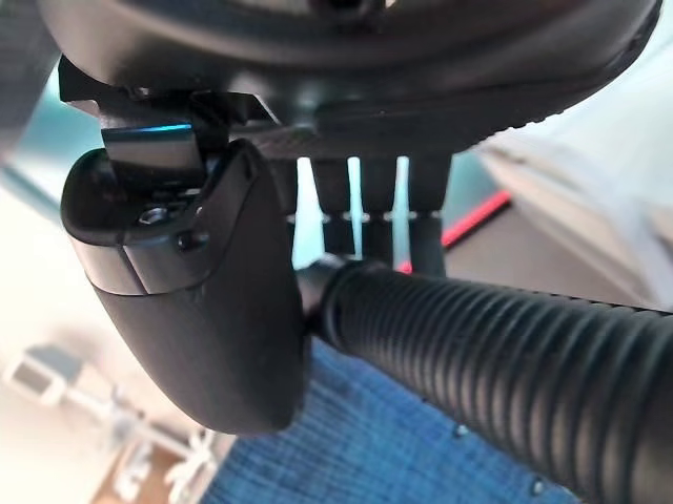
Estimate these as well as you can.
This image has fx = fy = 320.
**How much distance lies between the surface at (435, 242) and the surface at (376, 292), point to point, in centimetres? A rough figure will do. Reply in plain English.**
The surface at (435, 242) and the surface at (376, 292) sit about 5 centimetres from each other.

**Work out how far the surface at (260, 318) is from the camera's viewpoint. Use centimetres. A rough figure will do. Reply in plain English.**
The surface at (260, 318) sits 7 centimetres from the camera.

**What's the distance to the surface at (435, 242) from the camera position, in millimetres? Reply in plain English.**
The surface at (435, 242) has a depth from the camera of 111 millimetres.

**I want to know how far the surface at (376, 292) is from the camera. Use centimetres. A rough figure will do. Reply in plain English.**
The surface at (376, 292) lies at roughly 7 centimetres from the camera.

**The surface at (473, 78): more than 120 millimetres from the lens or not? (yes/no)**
no

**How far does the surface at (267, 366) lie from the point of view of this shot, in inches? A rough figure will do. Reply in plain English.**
From the viewpoint of this photo, the surface at (267, 366) is 3 inches away.

